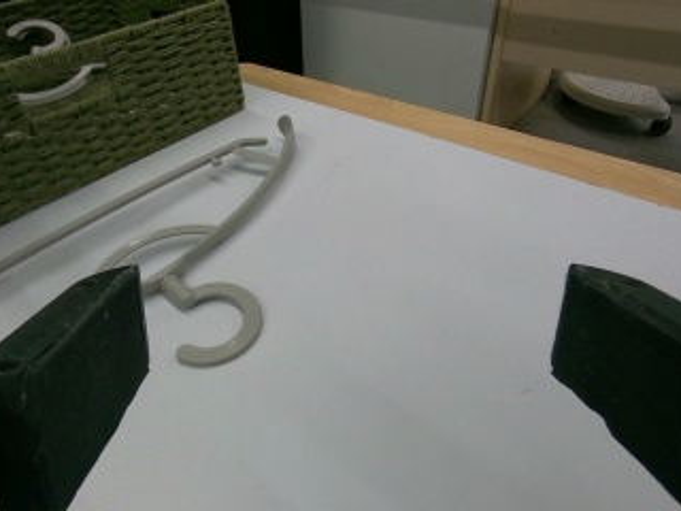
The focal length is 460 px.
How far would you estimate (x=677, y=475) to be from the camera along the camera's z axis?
72mm

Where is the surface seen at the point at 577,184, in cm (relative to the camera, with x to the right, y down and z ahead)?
(20.0, -6.0, 40.4)

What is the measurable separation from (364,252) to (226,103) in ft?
0.926

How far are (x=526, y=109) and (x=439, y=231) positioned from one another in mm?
1630

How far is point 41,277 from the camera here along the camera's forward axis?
0.332m

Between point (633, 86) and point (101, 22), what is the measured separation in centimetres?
171.8

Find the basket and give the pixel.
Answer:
(73, 118)

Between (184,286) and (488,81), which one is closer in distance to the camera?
(184,286)

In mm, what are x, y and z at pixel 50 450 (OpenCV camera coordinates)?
(-40, 27, 60)

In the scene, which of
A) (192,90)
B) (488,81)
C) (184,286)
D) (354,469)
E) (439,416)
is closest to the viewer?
(354,469)

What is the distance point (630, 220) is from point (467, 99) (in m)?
1.245

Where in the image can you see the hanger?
(179, 288)

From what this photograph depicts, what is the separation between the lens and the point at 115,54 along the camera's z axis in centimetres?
40.4

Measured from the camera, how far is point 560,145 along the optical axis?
1.608ft

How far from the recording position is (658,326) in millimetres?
73

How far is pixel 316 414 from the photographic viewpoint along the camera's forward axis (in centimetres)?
24.8

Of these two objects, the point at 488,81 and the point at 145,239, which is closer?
the point at 145,239

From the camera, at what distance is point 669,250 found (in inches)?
13.35

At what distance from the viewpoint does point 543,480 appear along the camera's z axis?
221 millimetres
